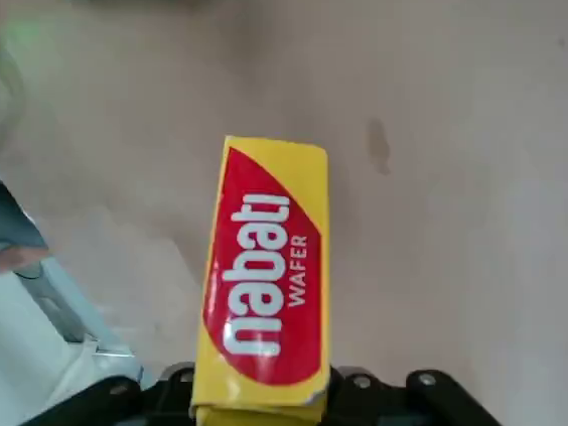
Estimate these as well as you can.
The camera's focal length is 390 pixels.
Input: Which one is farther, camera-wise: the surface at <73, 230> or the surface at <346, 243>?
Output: surface at <73, 230>
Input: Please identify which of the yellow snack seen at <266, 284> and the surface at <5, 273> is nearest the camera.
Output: yellow snack seen at <266, 284>
